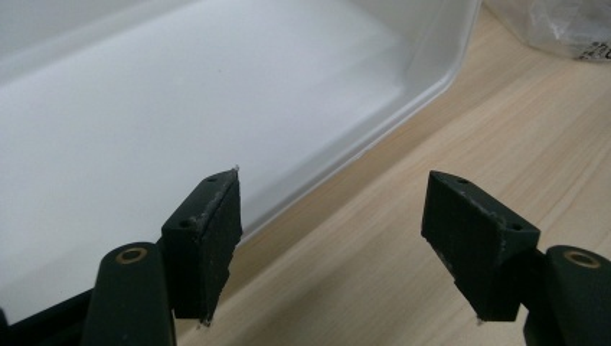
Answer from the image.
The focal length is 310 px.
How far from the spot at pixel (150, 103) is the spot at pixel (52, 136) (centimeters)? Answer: It comes to 5.6 cm.
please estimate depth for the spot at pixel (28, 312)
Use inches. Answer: Maybe 5.3 in.
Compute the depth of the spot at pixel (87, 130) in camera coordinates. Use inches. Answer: Looks like 7.1 in.
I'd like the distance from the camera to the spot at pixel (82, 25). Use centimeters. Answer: Somewhere near 21.2 cm.
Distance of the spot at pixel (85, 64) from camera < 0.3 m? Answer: Yes
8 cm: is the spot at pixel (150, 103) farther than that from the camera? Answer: Yes
